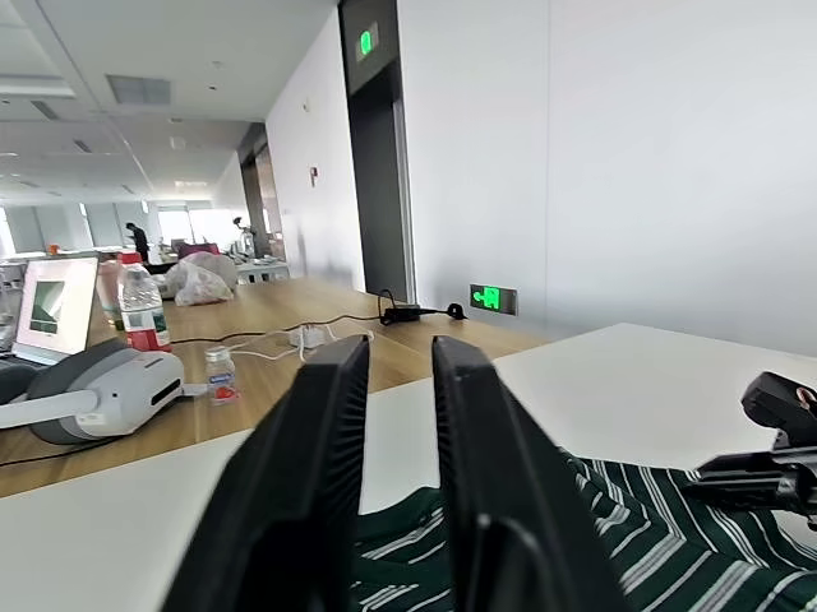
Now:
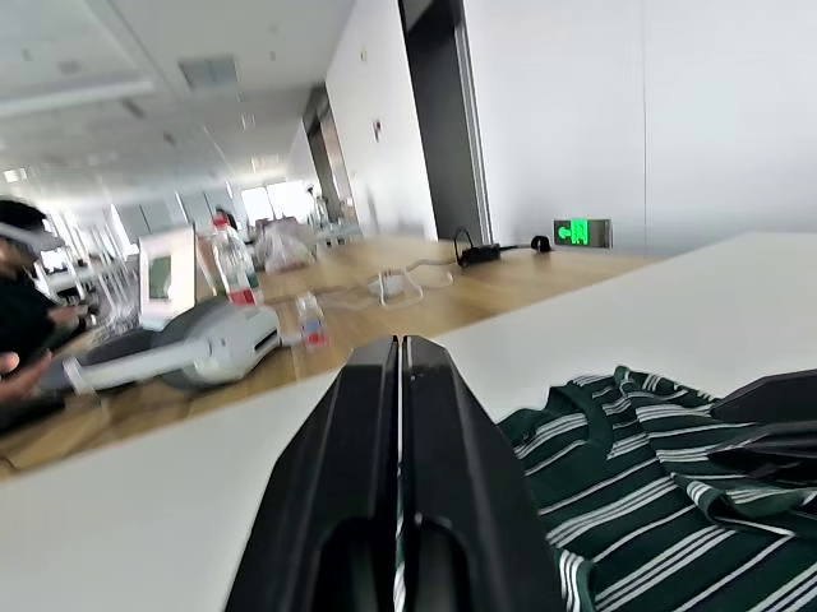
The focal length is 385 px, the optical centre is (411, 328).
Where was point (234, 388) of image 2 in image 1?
[119, 446]
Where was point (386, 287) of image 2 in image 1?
[306, 340]
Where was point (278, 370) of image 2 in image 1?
[176, 428]
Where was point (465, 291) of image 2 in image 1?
[384, 351]
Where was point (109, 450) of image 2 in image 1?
out of view
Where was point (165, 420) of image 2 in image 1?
[32, 479]
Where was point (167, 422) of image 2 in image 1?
[34, 483]
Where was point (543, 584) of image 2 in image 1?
on the gripper
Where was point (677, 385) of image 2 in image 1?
hidden
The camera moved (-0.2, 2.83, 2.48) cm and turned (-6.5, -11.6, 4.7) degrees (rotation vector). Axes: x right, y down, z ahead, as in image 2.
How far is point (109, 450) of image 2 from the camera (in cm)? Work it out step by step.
In image 1: out of view, so can't triangulate
Depth by eye ~ 42.2 cm
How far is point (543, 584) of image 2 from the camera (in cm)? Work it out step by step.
In image 1: it moves with the camera, so can't triangulate
Depth by eye ~ 4.6 cm
